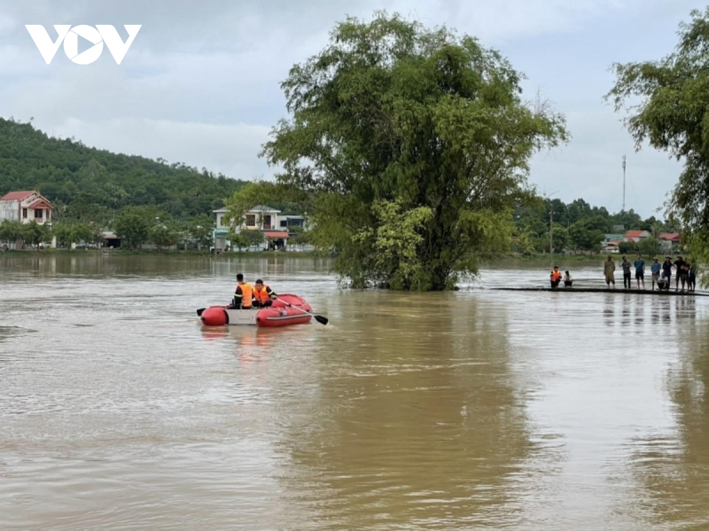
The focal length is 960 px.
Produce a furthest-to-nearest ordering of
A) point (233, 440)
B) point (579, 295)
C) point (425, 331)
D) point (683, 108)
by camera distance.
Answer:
point (579, 295) → point (683, 108) → point (425, 331) → point (233, 440)

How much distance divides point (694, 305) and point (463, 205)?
37.4 feet

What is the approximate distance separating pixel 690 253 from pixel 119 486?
2568cm

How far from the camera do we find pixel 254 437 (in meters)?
10.2

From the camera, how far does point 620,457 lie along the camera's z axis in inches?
364

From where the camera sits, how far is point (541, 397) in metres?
12.8

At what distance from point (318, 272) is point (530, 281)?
18.6 meters

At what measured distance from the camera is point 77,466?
888cm

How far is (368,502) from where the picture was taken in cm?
777

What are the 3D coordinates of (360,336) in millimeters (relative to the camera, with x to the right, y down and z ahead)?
(135, 1552, 20844)

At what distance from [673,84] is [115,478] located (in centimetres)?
2430

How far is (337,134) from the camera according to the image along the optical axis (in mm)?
37938

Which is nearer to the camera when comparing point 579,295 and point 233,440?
point 233,440

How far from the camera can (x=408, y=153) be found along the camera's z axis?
37750 millimetres

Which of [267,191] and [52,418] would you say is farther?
[267,191]

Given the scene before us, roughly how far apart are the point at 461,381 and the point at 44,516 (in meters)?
7.94

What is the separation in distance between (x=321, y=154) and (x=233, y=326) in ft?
58.1

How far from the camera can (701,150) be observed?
1081 inches

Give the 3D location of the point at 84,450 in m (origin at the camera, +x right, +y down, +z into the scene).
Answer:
(-2.69, 1.84, 9.57)

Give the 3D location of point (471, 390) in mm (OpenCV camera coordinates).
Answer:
(1635, 1738, 13391)

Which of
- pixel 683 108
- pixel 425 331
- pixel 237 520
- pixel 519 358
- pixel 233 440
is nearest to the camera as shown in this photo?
pixel 237 520

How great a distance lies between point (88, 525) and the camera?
715 centimetres

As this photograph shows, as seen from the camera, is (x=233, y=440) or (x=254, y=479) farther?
(x=233, y=440)
